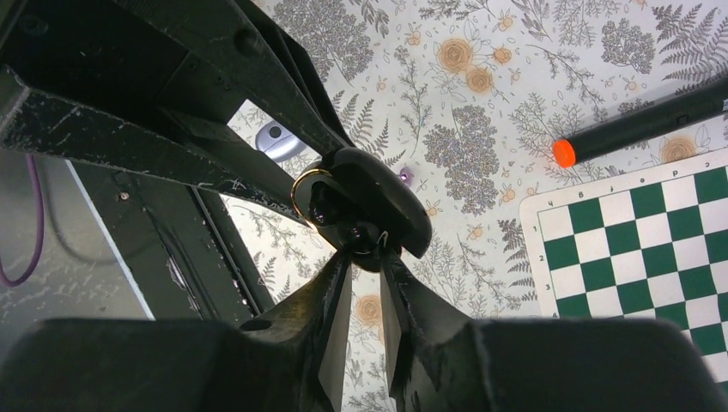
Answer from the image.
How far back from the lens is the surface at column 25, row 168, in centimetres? 47.6 cm
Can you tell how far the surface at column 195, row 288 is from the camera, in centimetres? 47.8 cm
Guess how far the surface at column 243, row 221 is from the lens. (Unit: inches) 18.5 in
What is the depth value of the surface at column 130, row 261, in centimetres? 47.6 cm
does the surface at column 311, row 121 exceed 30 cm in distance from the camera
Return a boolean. False
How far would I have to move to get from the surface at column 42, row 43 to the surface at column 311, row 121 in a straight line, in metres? 0.079 m
